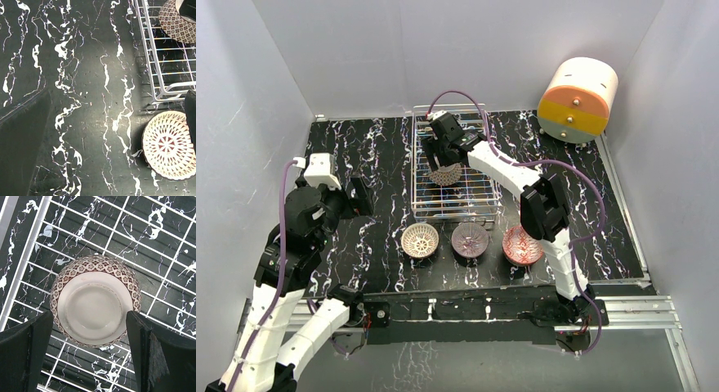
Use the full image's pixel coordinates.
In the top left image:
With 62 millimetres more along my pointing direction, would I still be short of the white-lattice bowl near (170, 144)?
Yes

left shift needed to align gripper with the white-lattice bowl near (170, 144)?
No

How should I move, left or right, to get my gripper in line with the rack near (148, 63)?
Right

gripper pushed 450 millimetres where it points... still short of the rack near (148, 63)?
No

